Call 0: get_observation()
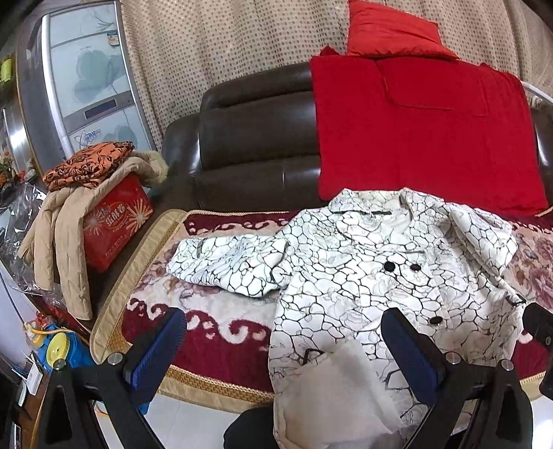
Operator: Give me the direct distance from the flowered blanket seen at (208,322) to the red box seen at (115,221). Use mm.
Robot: approximately 425 mm
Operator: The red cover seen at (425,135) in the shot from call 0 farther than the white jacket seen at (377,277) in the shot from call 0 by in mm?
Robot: approximately 111 mm
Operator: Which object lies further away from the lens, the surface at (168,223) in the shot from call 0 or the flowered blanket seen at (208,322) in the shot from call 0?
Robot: the surface at (168,223) in the shot from call 0
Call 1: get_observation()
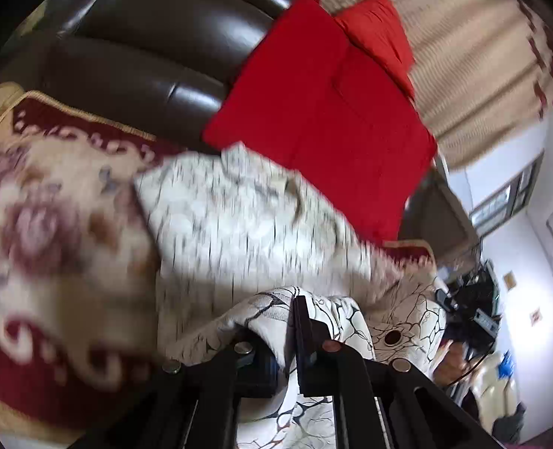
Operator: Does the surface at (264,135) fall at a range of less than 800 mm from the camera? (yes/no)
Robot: yes
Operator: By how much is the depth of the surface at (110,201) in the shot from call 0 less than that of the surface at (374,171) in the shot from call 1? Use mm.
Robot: 107 mm
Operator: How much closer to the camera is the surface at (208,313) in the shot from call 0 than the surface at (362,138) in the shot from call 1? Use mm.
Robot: 169 mm
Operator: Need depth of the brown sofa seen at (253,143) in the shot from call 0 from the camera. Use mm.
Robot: approximately 740 mm
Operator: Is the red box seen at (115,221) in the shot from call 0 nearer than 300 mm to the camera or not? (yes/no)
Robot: no
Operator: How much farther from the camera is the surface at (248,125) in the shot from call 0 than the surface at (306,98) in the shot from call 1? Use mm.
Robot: 279 mm
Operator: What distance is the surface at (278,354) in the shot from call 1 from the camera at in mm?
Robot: approximately 79 mm
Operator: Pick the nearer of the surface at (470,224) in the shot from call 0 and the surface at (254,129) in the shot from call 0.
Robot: the surface at (470,224) in the shot from call 0
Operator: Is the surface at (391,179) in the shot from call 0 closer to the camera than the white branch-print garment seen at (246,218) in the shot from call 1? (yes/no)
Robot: no
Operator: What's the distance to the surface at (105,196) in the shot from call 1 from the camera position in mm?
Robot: approximately 228 mm
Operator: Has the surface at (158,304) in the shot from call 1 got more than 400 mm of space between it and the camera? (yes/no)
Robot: no
